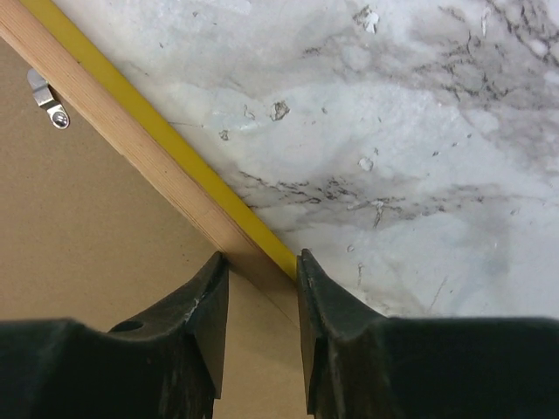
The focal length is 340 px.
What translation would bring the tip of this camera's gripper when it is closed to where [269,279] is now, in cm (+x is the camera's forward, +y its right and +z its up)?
(0.1, 0.0, -1.0)

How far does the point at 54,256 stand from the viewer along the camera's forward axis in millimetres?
170

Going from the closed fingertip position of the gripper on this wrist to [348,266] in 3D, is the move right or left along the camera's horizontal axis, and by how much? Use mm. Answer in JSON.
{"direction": "right", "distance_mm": 37}

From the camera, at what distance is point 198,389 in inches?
3.10

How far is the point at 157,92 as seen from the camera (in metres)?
0.139

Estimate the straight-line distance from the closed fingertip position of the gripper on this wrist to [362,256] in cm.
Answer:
4.4

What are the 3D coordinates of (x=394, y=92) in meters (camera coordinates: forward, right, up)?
(0.130, 0.043, 0.046)

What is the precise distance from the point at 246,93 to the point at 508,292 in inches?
5.81

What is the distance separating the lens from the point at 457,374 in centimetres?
3.1

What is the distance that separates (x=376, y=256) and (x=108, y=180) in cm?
12.4

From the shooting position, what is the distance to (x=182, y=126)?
0.472 ft

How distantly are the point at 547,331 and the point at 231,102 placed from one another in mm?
128

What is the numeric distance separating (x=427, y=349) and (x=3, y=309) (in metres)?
0.235

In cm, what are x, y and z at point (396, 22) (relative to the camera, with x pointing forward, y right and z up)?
(12.2, 4.1, 6.8)

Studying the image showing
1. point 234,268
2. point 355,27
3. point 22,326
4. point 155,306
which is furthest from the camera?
point 234,268

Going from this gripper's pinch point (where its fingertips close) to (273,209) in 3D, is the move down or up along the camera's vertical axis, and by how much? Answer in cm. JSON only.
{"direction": "up", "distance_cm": 2.1}

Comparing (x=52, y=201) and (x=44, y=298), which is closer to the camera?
(x=52, y=201)

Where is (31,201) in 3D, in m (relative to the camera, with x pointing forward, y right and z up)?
(0.158, -0.117, 0.005)

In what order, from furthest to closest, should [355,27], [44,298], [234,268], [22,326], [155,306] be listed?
[44,298]
[234,268]
[355,27]
[155,306]
[22,326]

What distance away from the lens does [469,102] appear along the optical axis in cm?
12.9

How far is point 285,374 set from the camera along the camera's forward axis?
186 millimetres

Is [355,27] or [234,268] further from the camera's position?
[234,268]

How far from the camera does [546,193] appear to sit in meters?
0.138

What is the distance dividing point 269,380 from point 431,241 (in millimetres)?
115

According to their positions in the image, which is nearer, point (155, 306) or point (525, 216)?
point (155, 306)

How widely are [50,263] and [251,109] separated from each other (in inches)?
5.09

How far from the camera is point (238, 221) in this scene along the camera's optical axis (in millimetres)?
141
